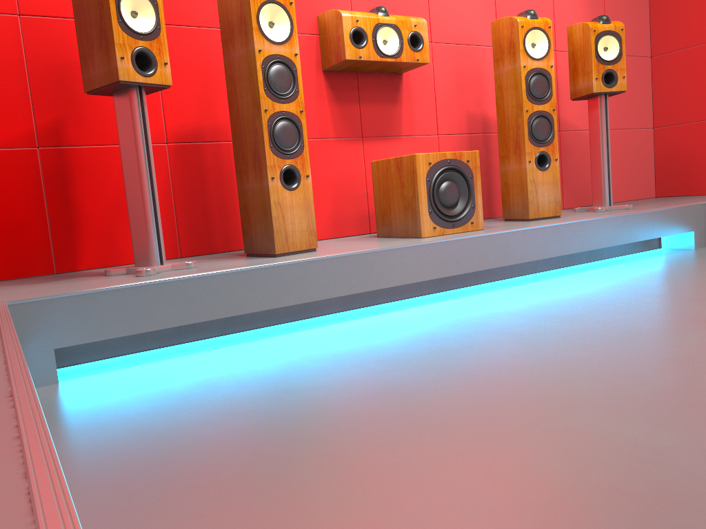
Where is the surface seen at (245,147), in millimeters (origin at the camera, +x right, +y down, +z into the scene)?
(-415, -455, 2368)

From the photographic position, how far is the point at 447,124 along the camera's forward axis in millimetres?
3435

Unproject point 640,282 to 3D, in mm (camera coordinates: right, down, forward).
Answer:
(1178, 75, 2507)

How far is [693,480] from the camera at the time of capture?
89 cm

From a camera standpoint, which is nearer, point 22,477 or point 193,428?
point 22,477

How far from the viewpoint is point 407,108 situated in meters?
3.29

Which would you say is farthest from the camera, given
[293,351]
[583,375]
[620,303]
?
[620,303]

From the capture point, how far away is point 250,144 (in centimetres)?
234

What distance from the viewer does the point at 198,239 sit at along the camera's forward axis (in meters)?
2.73

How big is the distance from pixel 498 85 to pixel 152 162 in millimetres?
1899

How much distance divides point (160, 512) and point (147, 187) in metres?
1.40

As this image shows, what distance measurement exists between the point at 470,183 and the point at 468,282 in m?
0.45

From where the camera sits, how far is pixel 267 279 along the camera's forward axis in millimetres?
2061

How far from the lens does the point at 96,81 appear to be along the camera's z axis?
2.07 metres

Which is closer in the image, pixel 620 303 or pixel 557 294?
pixel 620 303

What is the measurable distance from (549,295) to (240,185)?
1296mm

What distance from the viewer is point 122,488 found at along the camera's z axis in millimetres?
1032

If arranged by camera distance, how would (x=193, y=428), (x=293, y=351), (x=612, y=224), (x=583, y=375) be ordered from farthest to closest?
1. (x=612, y=224)
2. (x=293, y=351)
3. (x=583, y=375)
4. (x=193, y=428)

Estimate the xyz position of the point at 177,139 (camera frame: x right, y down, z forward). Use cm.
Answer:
(-76, -54, 266)

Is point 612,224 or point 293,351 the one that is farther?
point 612,224

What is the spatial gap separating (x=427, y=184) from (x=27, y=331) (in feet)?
5.29

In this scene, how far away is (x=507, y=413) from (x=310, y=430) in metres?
0.39

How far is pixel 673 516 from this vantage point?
81 cm
